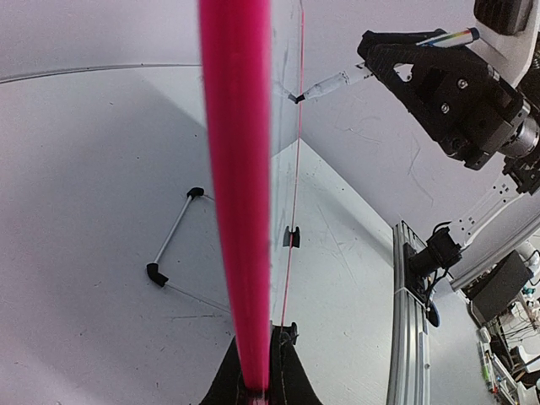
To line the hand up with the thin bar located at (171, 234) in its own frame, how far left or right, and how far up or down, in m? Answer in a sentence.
It's 0.105 meters left and 0.086 meters down in the gripper's frame.

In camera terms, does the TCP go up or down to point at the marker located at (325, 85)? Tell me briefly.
Camera frame says up.

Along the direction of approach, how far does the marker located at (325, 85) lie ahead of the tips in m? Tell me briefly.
Looks like 0.116 meters.

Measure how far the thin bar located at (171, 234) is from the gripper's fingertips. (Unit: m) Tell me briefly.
0.244 meters away.

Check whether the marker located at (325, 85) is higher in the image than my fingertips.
Yes.

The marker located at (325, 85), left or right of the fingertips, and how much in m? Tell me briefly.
Should be 0.038 meters right.

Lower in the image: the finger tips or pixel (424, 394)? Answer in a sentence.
Pixel (424, 394) is lower in the image.

